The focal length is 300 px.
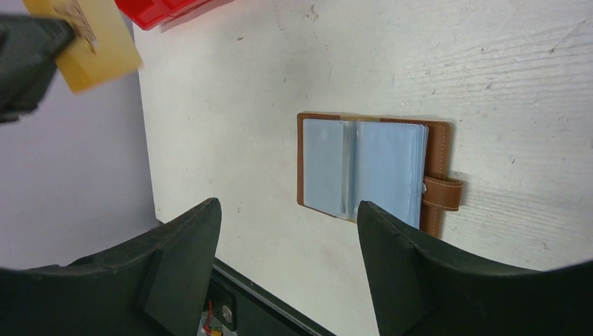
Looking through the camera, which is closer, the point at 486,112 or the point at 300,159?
the point at 486,112

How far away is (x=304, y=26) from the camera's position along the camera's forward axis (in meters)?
0.311

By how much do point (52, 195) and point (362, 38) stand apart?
69.2 cm

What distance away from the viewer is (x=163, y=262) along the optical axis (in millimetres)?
82

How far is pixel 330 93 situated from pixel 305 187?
104 mm

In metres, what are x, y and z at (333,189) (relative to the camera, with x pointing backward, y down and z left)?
(-0.303, 0.022, -0.040)

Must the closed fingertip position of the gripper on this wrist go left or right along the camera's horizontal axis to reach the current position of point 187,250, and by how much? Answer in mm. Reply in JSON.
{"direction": "left", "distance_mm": 32}

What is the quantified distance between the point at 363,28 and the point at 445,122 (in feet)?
0.355

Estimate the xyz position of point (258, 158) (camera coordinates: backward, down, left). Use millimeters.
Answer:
(-403, -12, 47)

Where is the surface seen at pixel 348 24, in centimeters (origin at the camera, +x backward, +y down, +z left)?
(-27.4, -13.0, -4.9)

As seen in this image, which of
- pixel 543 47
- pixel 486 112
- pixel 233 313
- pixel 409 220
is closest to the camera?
pixel 543 47

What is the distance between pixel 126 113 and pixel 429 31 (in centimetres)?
68.6

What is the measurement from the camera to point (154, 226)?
0.783 meters

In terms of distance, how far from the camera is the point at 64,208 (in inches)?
25.33

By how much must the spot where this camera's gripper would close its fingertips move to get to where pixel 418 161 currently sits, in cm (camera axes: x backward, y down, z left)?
(-8.2, -2.3, -9.8)

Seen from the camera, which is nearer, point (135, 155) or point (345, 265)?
point (345, 265)

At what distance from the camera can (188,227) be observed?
0.337 feet

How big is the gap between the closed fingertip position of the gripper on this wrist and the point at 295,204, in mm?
216

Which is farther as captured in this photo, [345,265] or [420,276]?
[345,265]

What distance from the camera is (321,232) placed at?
1.116 feet

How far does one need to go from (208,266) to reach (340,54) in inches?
9.13

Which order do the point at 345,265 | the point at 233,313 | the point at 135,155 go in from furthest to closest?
1. the point at 135,155
2. the point at 233,313
3. the point at 345,265

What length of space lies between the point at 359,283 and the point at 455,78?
0.699 ft

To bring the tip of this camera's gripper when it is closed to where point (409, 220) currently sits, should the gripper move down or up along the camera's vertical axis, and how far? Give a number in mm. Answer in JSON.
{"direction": "down", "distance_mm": 24}

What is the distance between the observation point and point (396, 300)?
0.307 ft

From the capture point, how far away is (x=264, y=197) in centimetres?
40.6

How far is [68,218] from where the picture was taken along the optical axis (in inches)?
25.63
